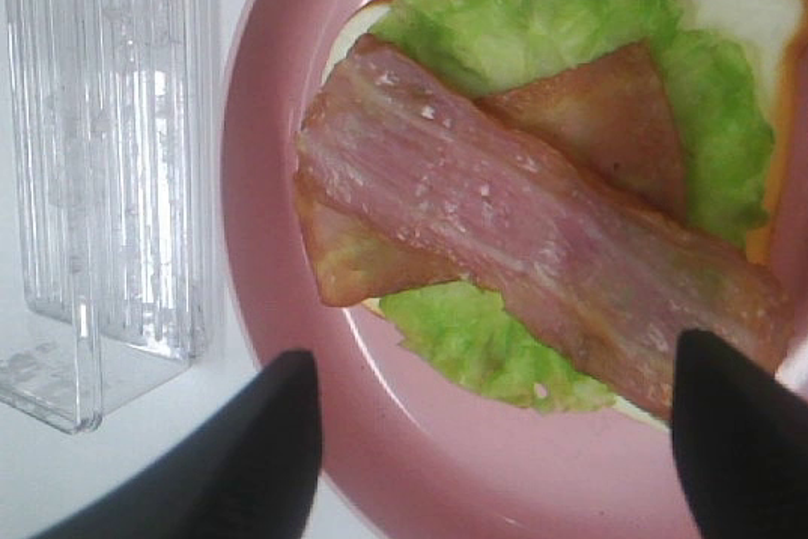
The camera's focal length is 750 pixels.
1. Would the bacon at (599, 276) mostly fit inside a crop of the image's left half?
no
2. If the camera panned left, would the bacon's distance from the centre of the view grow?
yes
